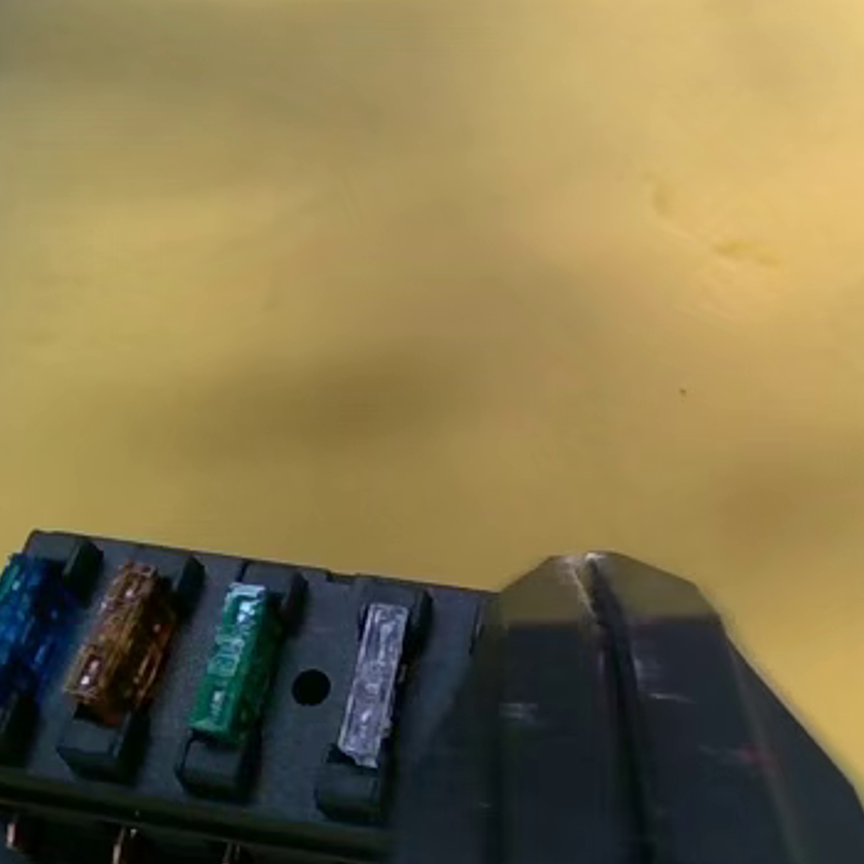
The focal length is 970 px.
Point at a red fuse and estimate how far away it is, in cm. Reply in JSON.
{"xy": [117, 665], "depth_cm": 11.9}
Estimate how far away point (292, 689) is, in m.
0.123
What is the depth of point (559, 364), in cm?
17.8
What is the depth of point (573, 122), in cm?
21.3
